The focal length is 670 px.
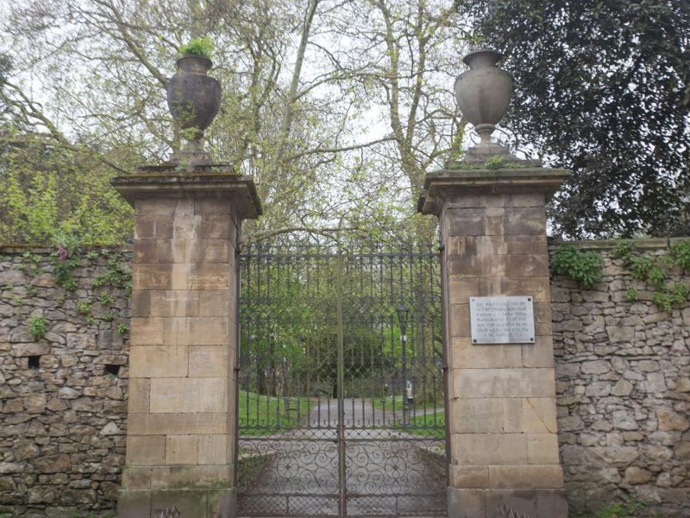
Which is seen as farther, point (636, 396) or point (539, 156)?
point (539, 156)

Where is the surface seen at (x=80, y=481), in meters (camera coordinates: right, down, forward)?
(-2.78, 2.34, 6.96)

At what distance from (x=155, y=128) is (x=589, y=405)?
8.87 metres

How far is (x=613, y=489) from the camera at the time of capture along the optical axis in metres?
6.99

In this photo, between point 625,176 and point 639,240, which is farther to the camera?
point 625,176

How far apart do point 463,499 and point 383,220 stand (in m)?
6.40

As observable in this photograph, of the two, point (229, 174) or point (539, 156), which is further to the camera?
point (539, 156)

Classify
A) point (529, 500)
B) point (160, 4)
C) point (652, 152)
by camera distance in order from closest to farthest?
point (529, 500)
point (652, 152)
point (160, 4)

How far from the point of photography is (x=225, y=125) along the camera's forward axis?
40.8 feet

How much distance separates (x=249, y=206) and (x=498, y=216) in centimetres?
273

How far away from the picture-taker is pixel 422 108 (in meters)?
14.6

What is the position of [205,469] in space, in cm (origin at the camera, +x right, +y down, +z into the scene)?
(-139, 210, 664)

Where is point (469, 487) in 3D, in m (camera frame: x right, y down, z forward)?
(1.23, 2.25, 6.64)

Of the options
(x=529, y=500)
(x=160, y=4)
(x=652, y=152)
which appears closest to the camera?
(x=529, y=500)

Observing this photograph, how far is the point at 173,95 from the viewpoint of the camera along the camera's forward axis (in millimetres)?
7925

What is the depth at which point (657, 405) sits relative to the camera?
7.11 m

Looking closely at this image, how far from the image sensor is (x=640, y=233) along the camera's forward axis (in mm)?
10114

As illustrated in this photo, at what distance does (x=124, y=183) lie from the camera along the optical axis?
6972 mm

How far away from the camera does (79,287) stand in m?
7.27

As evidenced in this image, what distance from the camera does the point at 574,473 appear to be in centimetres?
701

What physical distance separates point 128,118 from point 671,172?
8697 mm

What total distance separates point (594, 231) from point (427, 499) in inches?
193

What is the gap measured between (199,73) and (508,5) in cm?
485
